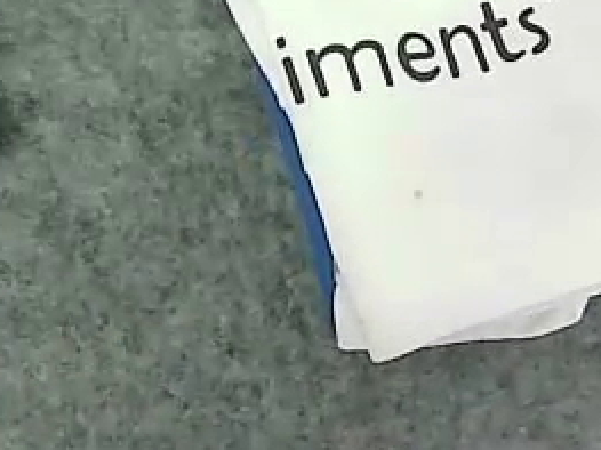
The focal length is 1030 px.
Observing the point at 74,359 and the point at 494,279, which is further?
the point at 74,359

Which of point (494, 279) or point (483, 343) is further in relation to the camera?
point (483, 343)

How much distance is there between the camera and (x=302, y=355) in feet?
0.936

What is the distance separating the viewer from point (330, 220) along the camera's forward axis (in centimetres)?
25.4

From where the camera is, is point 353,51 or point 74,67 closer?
point 353,51

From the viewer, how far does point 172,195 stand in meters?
0.290

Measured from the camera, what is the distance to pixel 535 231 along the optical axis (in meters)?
0.253

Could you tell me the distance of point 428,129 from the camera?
25.9 centimetres

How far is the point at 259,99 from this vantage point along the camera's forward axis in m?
0.294

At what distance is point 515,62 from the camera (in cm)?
27.0

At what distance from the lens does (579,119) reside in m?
0.263

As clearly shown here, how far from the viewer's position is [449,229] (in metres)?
0.252

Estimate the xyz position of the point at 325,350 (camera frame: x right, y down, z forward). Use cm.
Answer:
(0.7, 3.5, 28.6)

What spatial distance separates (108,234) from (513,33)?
4.72 inches

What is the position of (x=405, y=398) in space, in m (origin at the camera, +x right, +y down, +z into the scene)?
(0.029, 0.048, 0.284)

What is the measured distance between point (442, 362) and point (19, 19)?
0.144 m

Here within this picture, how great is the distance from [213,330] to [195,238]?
25 millimetres

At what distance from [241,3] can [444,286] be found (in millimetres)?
89

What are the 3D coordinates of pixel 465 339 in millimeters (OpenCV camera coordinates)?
(41, 29, 259)

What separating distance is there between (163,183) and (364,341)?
0.076 m

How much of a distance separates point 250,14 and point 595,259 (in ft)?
0.350
